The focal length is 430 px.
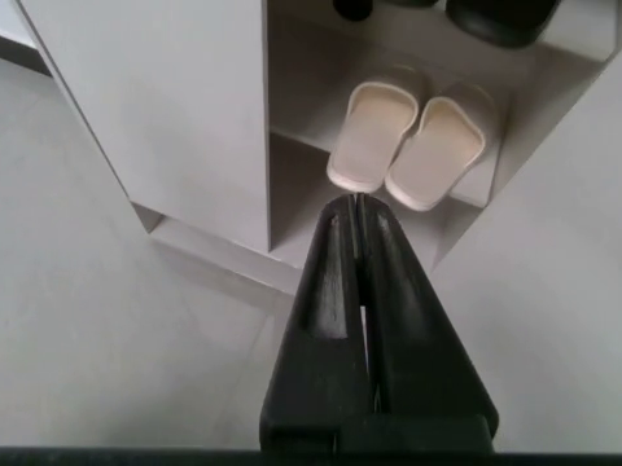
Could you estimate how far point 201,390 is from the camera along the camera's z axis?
633 mm

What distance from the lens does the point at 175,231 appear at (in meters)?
0.72

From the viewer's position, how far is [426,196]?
1.277ft

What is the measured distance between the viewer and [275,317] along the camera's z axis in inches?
26.42

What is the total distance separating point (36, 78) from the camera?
2.802ft

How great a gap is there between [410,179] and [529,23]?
177 mm

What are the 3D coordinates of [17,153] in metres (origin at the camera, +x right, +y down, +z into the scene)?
(-0.553, -0.150, 0.809)

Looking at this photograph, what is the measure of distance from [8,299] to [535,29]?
799mm

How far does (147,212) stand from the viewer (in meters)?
0.68

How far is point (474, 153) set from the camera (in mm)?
402

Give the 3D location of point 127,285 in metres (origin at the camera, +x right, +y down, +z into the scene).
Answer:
(-0.294, 0.084, 0.686)

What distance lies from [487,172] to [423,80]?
0.404 feet

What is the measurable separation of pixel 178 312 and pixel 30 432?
0.855 feet

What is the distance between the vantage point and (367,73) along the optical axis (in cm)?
46.6

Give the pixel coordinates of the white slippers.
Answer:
(437,148)

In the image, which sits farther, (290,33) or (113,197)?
(113,197)
